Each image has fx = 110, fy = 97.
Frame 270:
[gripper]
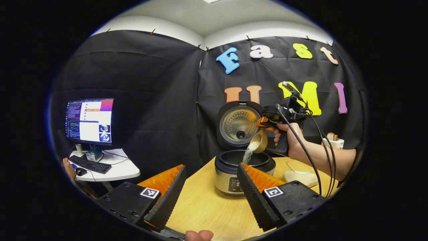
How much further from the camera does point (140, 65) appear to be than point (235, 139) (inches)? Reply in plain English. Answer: The extra depth of point (140, 65) over point (235, 139) is 3.0 inches.
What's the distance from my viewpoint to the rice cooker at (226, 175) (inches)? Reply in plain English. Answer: In this image, the depth of the rice cooker at (226, 175) is roughly 10.9 inches.
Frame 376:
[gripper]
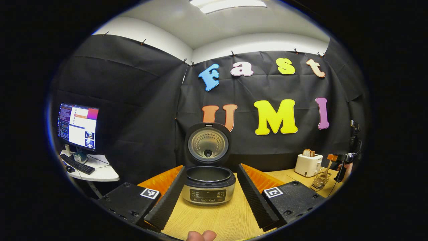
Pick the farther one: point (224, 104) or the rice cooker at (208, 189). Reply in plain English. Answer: As for point (224, 104) and the rice cooker at (208, 189), the farther away is point (224, 104).
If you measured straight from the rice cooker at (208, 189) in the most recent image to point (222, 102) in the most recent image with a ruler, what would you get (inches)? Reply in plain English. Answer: The Euclidean distance from the rice cooker at (208, 189) in the most recent image to point (222, 102) in the most recent image measures 30.7 inches.
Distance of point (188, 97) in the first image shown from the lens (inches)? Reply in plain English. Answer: The range from the camera to point (188, 97) in the first image shown is 37.8 inches.
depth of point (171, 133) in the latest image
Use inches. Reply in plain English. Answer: From the lens, point (171, 133) in the latest image is about 38.2 inches away.
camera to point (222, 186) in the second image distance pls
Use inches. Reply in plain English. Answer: From the lens, point (222, 186) in the second image is about 11.0 inches away.
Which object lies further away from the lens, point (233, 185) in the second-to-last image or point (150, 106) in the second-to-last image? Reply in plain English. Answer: Depth comparison of point (233, 185) in the second-to-last image and point (150, 106) in the second-to-last image: the farther is point (150, 106) in the second-to-last image.
